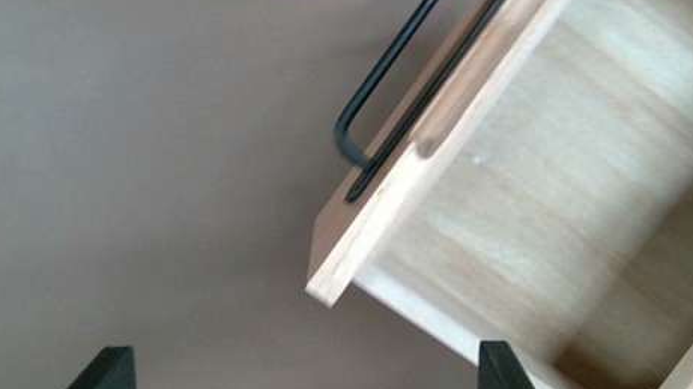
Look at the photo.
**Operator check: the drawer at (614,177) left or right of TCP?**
Pretty sure it's right.

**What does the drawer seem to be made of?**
The drawer seems to be made of light-coloured wood.

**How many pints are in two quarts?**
Four pints

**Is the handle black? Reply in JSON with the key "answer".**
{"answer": "yes"}

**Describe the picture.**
A tilted close-up shows an open, empty-looking wooden drawer with a black bar handle against a plain grey-brown background, with dark gripper tips at the bottom edge.

